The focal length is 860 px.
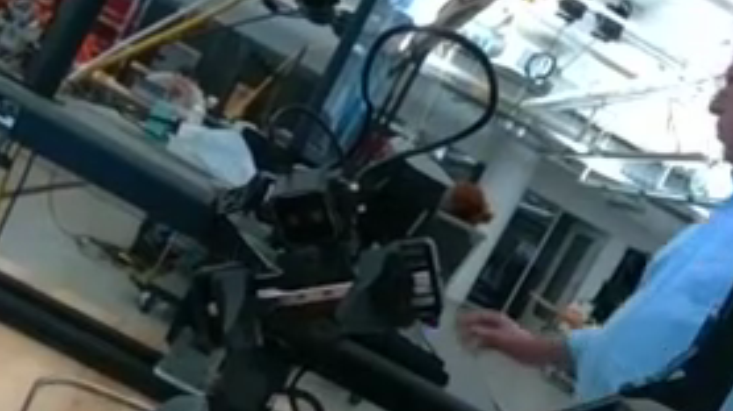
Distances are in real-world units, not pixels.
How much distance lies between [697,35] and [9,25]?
2.916m

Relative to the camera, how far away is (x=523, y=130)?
3983mm

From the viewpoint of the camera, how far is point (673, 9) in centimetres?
383.3

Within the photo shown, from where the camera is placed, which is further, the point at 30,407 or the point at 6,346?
the point at 6,346

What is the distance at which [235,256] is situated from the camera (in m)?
0.690

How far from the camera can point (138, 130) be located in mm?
1059

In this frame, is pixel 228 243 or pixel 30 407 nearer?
pixel 30 407

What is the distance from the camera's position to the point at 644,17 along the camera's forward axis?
12.662 feet

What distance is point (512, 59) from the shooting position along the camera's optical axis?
13.063 feet

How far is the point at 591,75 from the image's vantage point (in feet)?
12.971

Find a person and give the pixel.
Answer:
(671, 296)

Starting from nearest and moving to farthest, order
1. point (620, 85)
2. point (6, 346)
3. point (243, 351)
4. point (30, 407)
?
1. point (30, 407)
2. point (6, 346)
3. point (243, 351)
4. point (620, 85)

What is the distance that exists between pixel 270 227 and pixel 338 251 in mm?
69

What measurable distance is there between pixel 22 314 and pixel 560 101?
3.630 meters

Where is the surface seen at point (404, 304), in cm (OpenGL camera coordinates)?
(2.7, -7.3, -61.9)

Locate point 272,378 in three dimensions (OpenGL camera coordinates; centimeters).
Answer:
(-7.4, -13.6, -65.8)

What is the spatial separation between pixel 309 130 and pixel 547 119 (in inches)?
128.43

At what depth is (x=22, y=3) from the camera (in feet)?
11.581
